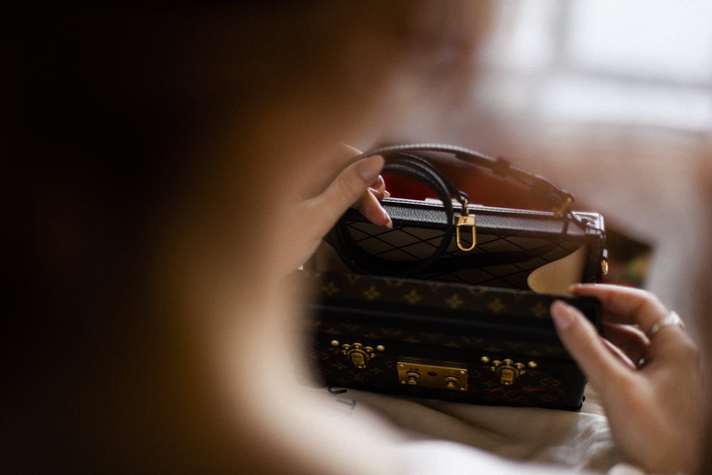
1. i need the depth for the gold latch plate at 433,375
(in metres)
~0.333 metres
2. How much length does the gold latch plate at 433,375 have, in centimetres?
~4.2 centimetres
